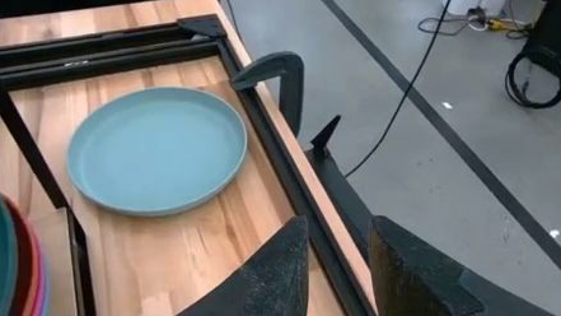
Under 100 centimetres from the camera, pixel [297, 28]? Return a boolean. false
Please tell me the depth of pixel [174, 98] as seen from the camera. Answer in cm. 51.3 centimetres
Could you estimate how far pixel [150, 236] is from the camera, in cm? 39.5 centimetres
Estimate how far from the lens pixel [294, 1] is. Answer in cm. 249.2 centimetres
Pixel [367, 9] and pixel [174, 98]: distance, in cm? 222.5 centimetres
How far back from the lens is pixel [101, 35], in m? 0.586 metres
